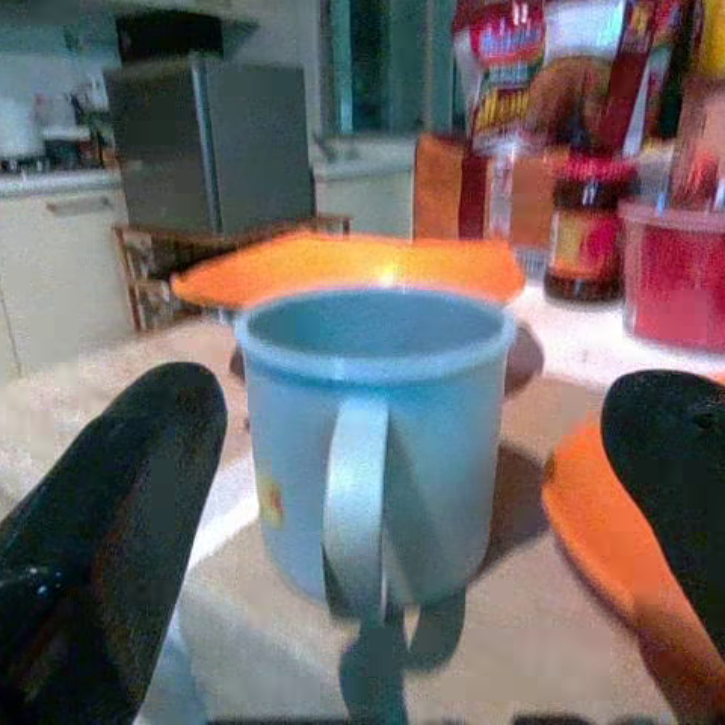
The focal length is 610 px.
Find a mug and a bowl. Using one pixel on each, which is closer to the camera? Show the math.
Mug: pixel (376, 384), depth ~ 14.9 cm
Bowl: pixel (716, 283), depth ~ 33.7 cm
Comparison: 14.9 < 33.7
Closer: mug
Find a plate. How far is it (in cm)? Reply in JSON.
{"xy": [203, 286], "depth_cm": 33.2}
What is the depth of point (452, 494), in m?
0.17
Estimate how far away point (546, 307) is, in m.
0.45
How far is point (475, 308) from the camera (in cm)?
20.5
